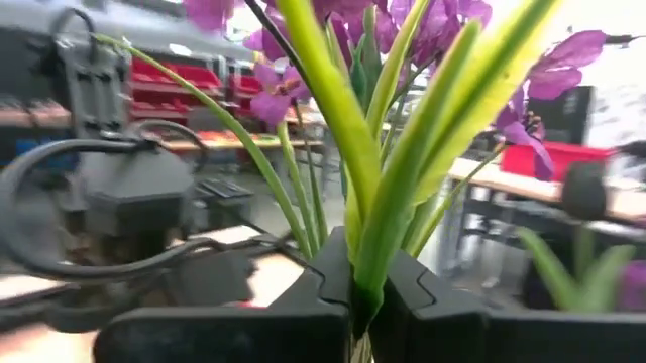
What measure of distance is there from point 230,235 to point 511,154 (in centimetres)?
185.2

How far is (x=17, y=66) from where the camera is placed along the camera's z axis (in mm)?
3185

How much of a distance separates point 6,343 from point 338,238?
59.8cm

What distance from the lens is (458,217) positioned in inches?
99.46

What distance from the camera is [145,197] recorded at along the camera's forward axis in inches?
7.75

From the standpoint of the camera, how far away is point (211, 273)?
0.19 m

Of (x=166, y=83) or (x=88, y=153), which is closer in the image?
(x=88, y=153)

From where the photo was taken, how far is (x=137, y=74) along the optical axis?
3769 mm

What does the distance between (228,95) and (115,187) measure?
15.573ft

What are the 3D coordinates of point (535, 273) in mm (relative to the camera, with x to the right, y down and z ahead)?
(1384, 593, 2114)

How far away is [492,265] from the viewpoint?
2.63 meters

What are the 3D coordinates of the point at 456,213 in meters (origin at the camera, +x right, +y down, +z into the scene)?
(1.005, 0.227, 2.463)

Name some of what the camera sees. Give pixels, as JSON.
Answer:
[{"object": "stem", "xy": [355, 237]}]

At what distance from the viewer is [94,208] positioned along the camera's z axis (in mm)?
193

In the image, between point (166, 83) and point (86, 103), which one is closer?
point (86, 103)

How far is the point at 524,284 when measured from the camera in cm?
215.5

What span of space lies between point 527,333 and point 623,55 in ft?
16.72

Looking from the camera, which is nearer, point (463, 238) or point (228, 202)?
point (228, 202)
